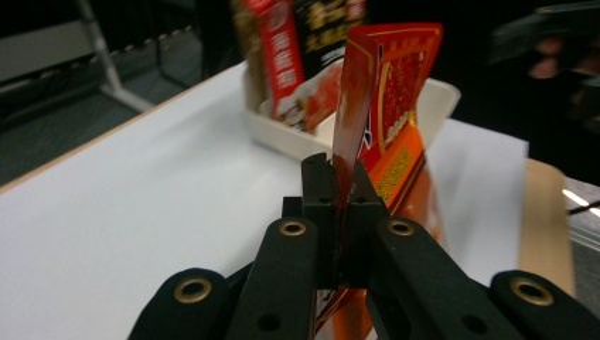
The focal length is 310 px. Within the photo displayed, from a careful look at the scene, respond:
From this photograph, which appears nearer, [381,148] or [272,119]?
[381,148]

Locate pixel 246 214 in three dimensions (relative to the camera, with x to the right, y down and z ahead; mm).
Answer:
(-57, 47, 327)

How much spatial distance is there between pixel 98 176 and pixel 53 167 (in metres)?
0.061

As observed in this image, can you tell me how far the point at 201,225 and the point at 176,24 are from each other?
2.556m

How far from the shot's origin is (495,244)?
0.312 metres

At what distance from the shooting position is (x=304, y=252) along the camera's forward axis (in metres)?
0.065

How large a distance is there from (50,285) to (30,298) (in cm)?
1.4

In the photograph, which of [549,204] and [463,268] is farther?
[549,204]

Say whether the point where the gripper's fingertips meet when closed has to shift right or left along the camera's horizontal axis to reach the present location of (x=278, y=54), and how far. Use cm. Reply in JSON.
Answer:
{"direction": "left", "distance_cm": 3.3}

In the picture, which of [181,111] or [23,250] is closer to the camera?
[23,250]

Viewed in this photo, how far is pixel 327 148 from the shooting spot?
0.337m

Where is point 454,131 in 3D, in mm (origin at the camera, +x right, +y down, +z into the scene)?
(232, -59, 458)

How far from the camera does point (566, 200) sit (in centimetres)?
38.6

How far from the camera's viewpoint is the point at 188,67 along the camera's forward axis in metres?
2.044

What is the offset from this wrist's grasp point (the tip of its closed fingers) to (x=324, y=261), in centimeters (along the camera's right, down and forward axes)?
(-0.3, 1.7, -3.1)

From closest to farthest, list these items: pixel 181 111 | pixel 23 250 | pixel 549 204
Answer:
pixel 23 250 < pixel 549 204 < pixel 181 111

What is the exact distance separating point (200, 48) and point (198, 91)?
1.998m

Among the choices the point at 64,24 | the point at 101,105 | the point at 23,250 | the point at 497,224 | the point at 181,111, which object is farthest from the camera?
the point at 101,105

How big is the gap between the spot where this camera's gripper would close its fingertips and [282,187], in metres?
0.247

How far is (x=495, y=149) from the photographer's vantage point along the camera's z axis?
43.0cm

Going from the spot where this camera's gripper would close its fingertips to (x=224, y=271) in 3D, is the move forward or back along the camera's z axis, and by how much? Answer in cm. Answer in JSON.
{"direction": "forward", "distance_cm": 16.5}

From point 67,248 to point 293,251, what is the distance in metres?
0.317

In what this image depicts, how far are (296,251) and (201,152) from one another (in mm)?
358

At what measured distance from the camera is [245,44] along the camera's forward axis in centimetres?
33.8

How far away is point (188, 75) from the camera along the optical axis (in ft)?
6.412

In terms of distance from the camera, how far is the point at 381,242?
0.069 meters

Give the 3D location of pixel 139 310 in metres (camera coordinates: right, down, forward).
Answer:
(-0.131, 0.114, 0.249)
